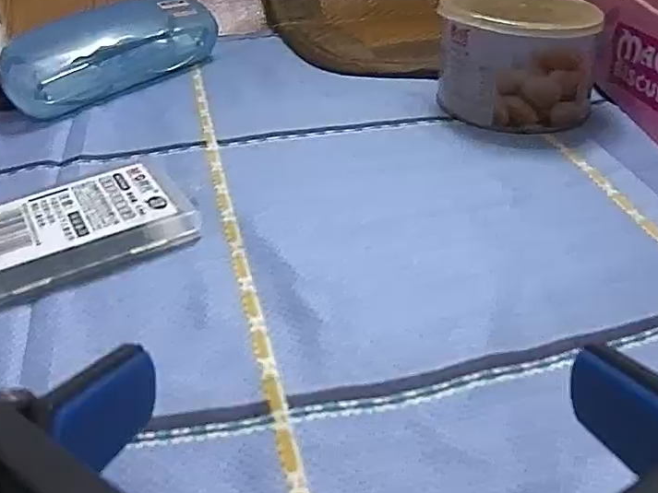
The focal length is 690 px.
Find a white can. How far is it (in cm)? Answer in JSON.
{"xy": [517, 47], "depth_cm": 30.5}
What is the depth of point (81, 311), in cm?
20.7
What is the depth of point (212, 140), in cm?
31.2
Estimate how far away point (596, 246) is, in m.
0.245
